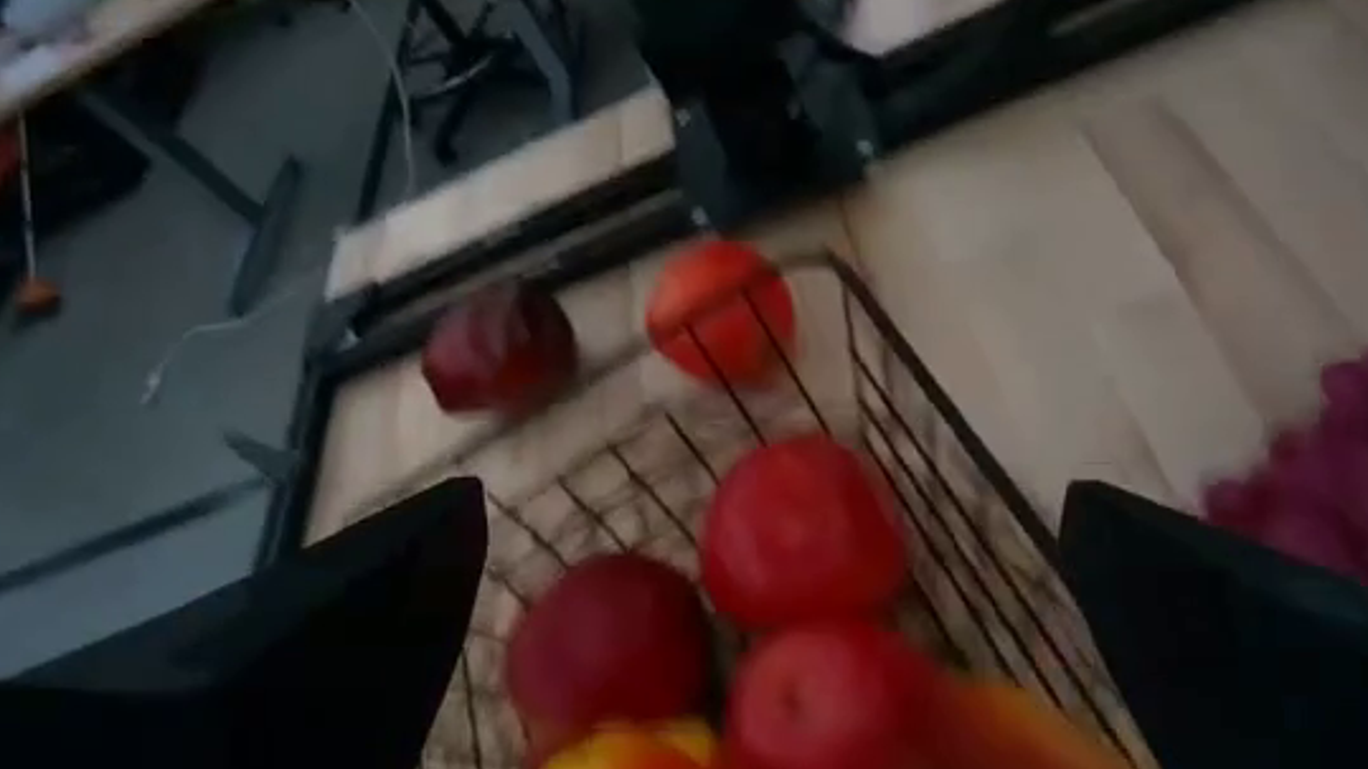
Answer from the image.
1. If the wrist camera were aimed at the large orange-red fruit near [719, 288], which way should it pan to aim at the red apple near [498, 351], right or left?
Left
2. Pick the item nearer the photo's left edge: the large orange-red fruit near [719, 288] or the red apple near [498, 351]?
The red apple
